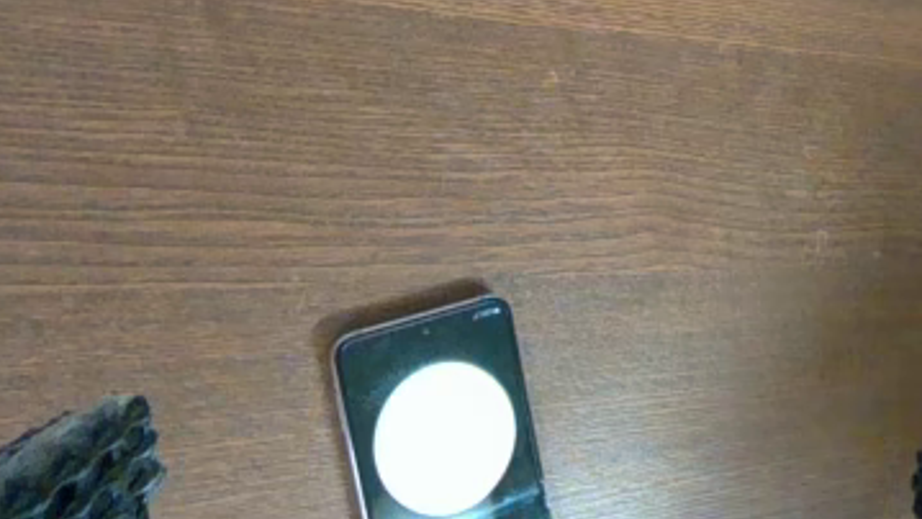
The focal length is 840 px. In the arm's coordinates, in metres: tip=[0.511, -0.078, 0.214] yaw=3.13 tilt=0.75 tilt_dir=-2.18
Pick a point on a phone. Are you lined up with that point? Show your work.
Phone: pixel (427, 368)
Where the gripper would land if it went straight down: (257, 336)
Offset right in the picture ≈ 0.061 m
Offset up in the picture ≈ -0.013 m
Picture right, in the arm's axes = (cos(yaw), sin(yaw)) = (cos(3.13), sin(3.13)) = (-1.000, 0.012)
Picture up, in the arm's axes = (-sin(yaw), cos(yaw)) = (-0.012, -1.000)
Move = offset right × picture right + offset up × picture up = 0.061 × (-1.000, 0.012) + (-0.013) × (-0.012, -1.000) = (-0.061, 0.014) m
New position = tip + move = (0.511, -0.078) + (-0.061, 0.014) = (0.450, -0.064) m
Length of the move = √((-0.061)² + 0.014²) = 0.063 m
Lined up (within 0.02 m)? 0.063 ≥ 0.02, so no
